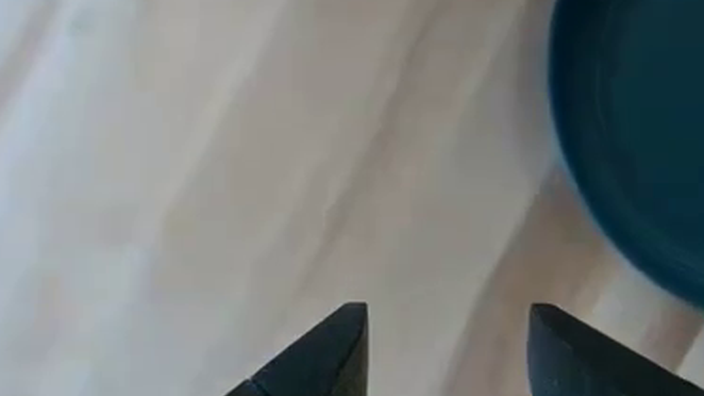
- farther from camera (pixel (623, 93) vs pixel (27, 42)): pixel (27, 42)
- less depth (pixel (127, 351) vs pixel (536, 393)): pixel (536, 393)
- lens-to-pixel (342, 159) distance (millimetres): 269
- distance camera to pixel (469, 214) (millimetres): 260
